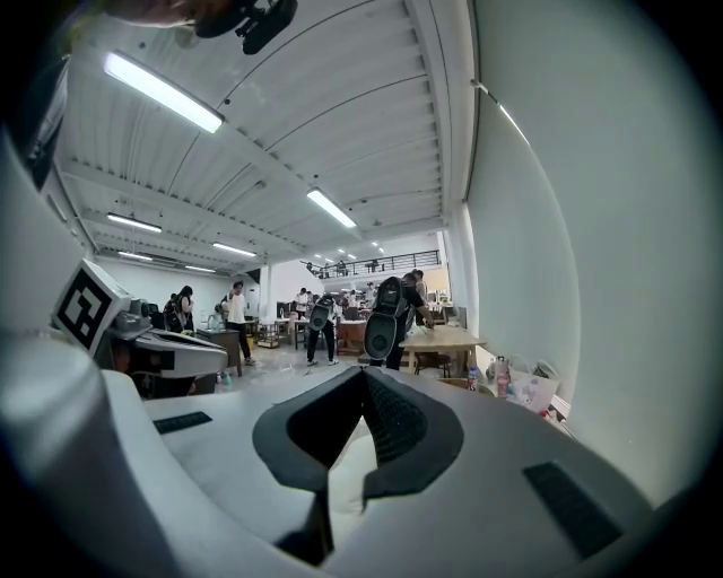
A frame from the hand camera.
Which has the larger depth value, the point at x=345, y=243 or the point at x=279, y=358?
=> The point at x=345, y=243.
Where along the depth axis is the point at x=469, y=341, counting from the camera? I need it in metres.
=> 1.40 m.
Quick one: the point at x=395, y=225 or the point at x=495, y=349, which is farther out from the camera?
=> The point at x=395, y=225.
Camera-to-point at x=350, y=182 range? I need it in metres.
=> 2.24 m.
What's the depth of the point at x=327, y=231 in this frame? I need it in metres.
=> 3.91 m.
